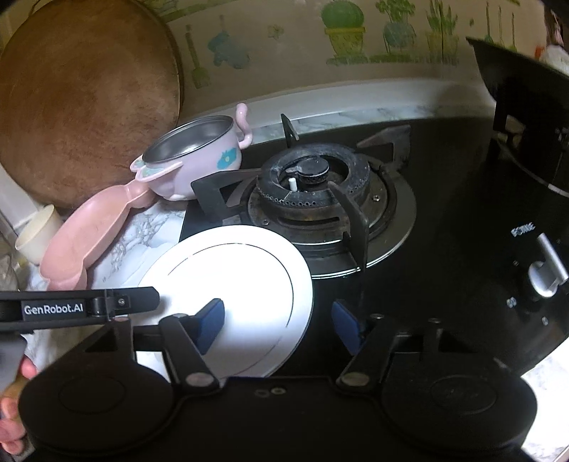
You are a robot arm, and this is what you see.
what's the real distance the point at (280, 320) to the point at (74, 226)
Roughly 40.0 cm
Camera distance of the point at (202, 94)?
Roughly 43.0 cm
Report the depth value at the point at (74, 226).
Roughly 35.2 cm
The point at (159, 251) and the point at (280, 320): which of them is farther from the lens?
The point at (159, 251)
